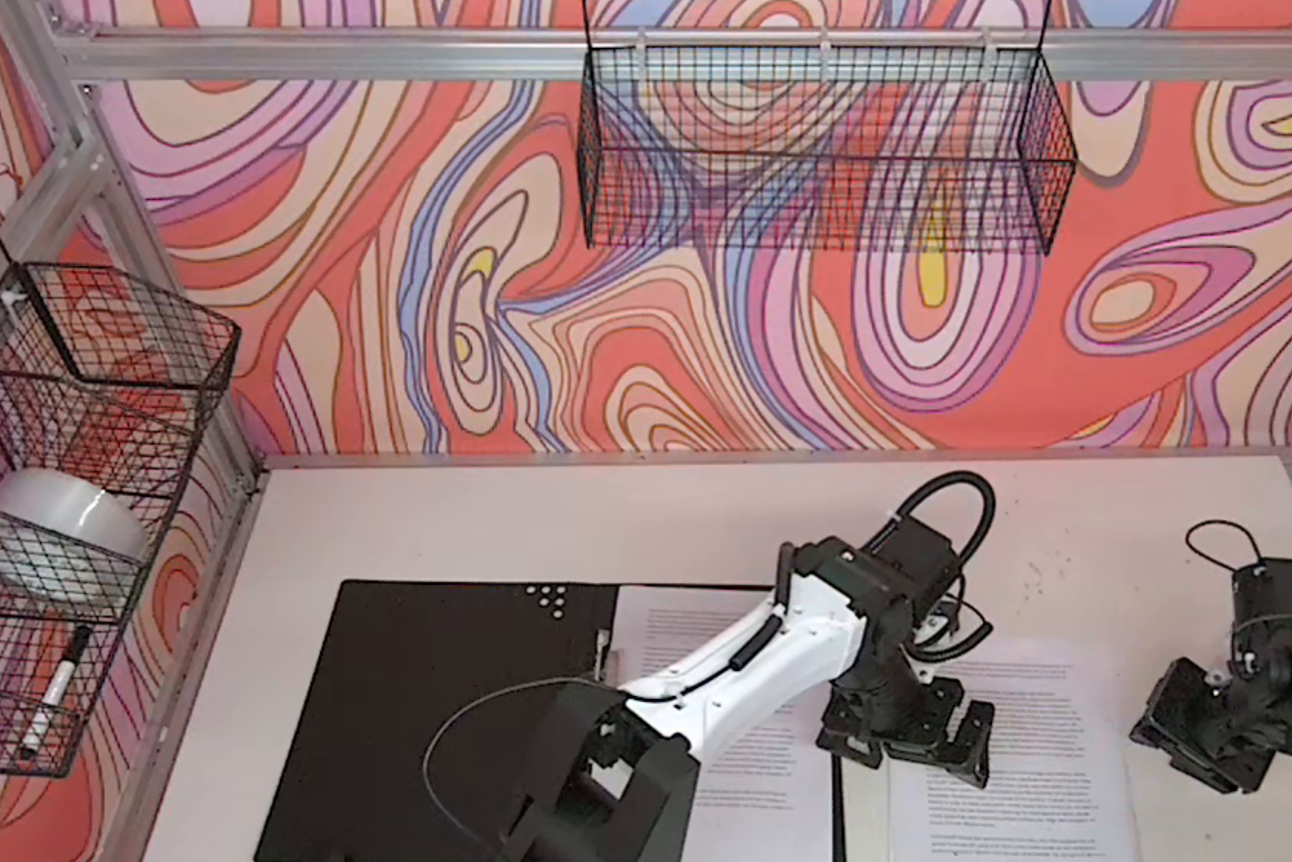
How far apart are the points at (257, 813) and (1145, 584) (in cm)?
85.6
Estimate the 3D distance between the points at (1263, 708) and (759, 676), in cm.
35.7
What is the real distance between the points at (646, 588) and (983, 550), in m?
0.354
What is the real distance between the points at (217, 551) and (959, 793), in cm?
81.6
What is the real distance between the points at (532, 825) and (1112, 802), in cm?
55.8
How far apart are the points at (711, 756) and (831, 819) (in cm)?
35.2
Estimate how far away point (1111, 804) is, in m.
0.981
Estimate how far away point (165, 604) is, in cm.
111.6
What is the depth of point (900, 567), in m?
0.835
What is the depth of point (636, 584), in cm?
112.9
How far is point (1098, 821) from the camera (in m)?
0.965
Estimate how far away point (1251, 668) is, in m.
0.746
